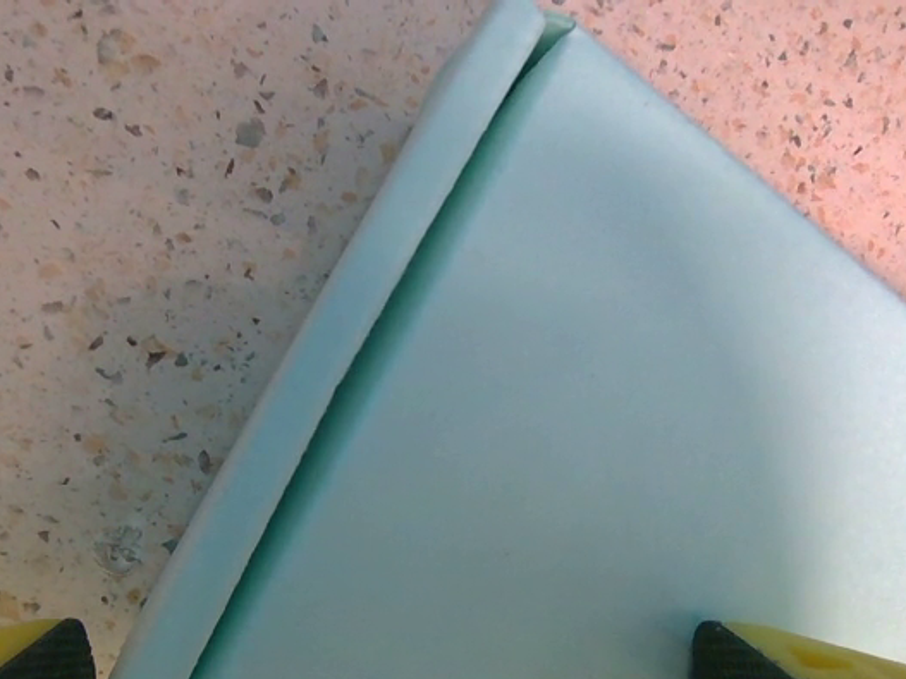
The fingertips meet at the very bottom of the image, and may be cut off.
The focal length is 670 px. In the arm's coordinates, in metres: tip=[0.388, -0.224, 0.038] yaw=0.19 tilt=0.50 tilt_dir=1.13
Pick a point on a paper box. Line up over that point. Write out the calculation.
Paper box: pixel (550, 447)
Spot straight below the gripper: (387, 657)
Error right in the image ≈ 0.018 m
Error up in the image ≈ 0.030 m
Image right, in the arm's axes = (cos(yaw), sin(yaw)) = (cos(0.19), sin(0.19)) = (0.982, 0.189)
Image up, in the arm's axes = (-sin(yaw), cos(yaw)) = (-0.189, 0.982)
Move = error right × image right + error up × image up = 0.018 × (0.982, 0.189) + 0.030 × (-0.189, 0.982) = (0.012, 0.033) m
Target = tip + move = (0.388, -0.224) + (0.012, 0.033) = (0.400, -0.191) m
Length of the move = √(0.012² + 0.033²) = 0.035 m
Lined up already (within 0.02 m)? 0.035 ≥ 0.02, so no
